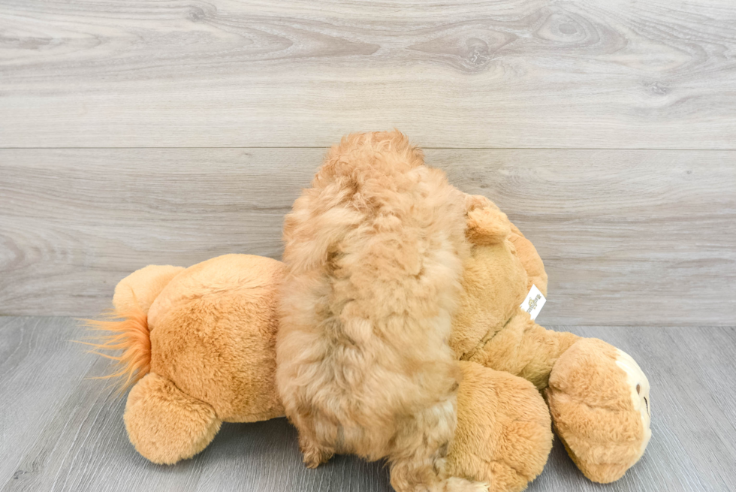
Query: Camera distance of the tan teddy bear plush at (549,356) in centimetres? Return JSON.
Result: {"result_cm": 56.7}
